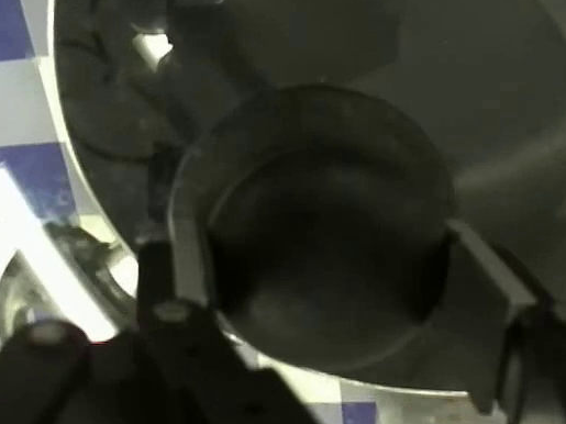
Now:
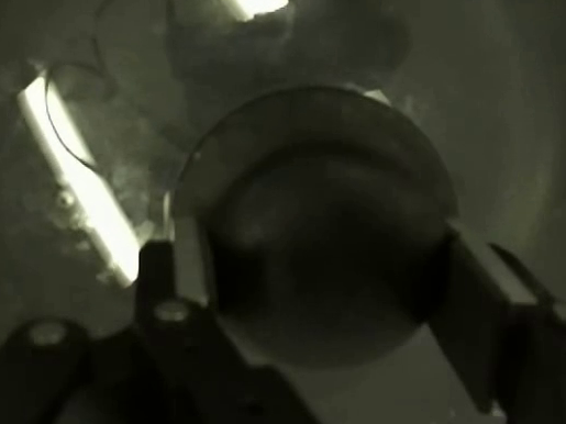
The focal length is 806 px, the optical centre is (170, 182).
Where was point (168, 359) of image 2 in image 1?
on the gripper
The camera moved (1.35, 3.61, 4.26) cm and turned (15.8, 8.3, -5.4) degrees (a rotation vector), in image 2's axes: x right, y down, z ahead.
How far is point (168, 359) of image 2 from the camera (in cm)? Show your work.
Match in image 1: it moves with the camera, so can't triangulate
Estimated depth ≈ 11.3 cm
